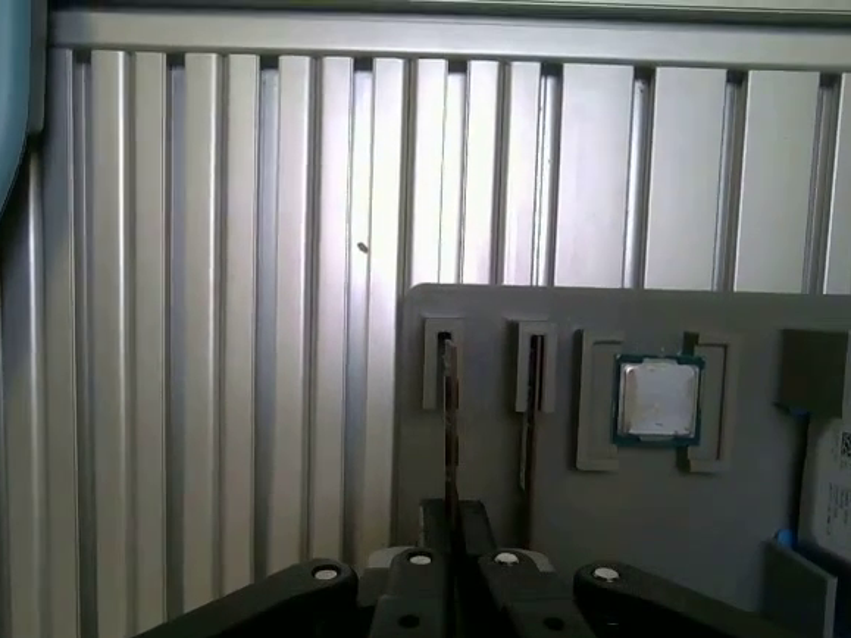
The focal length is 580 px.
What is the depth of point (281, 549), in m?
0.260
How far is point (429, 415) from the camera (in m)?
0.248
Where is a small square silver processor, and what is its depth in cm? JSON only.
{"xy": [657, 410], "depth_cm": 23.6}
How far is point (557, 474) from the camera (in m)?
0.249
